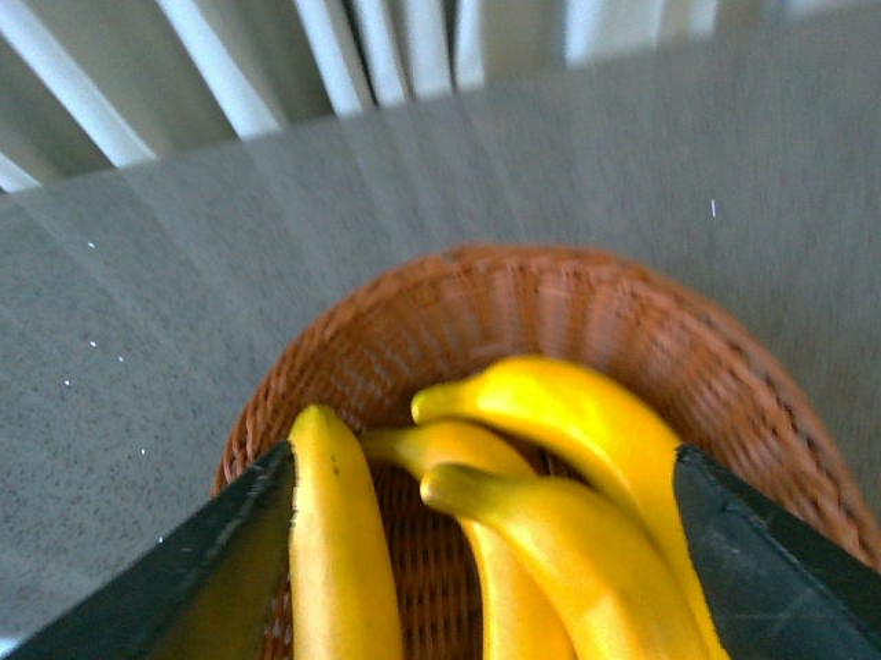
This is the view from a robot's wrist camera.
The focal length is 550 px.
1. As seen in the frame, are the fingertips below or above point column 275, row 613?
The fingertips appear above point column 275, row 613 in the frame.
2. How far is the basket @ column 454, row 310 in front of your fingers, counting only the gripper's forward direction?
The basket @ column 454, row 310: 17.8 centimetres.
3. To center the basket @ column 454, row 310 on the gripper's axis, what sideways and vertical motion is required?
Move the gripper 0.1 centimetres to the left and 6.1 centimetres down.
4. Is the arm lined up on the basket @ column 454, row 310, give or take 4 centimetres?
Nope
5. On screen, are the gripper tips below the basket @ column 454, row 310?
Yep.
